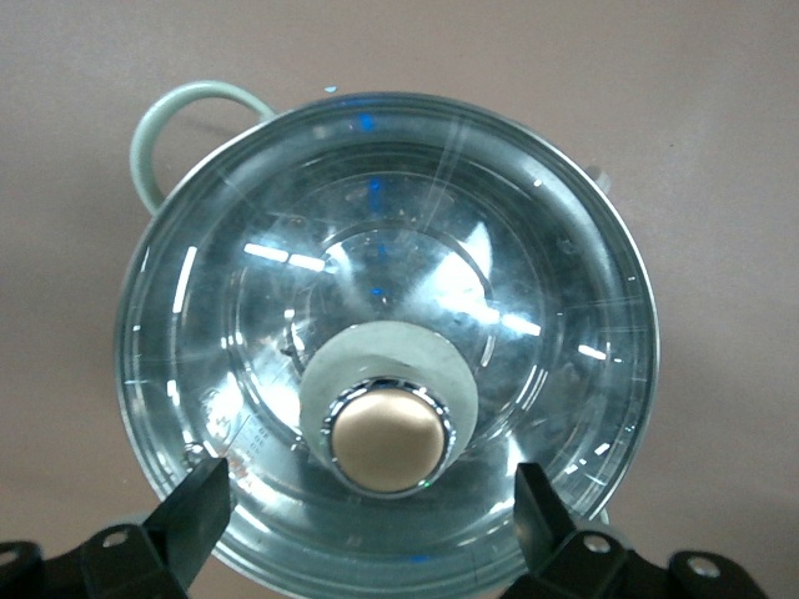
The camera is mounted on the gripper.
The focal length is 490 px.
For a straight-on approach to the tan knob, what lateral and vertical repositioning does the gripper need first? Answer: 0.5 cm right / 2.3 cm up.
